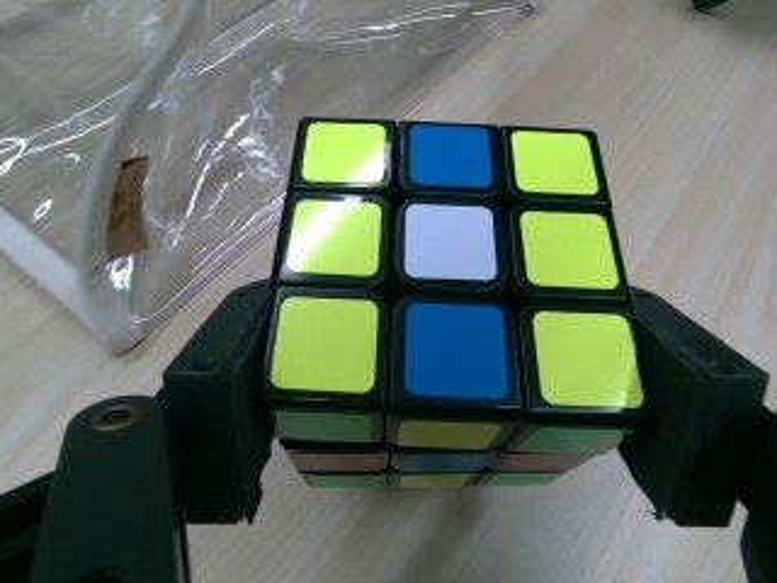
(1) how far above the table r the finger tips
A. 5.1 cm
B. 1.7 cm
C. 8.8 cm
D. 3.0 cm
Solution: A
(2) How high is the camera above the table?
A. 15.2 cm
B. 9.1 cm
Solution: A
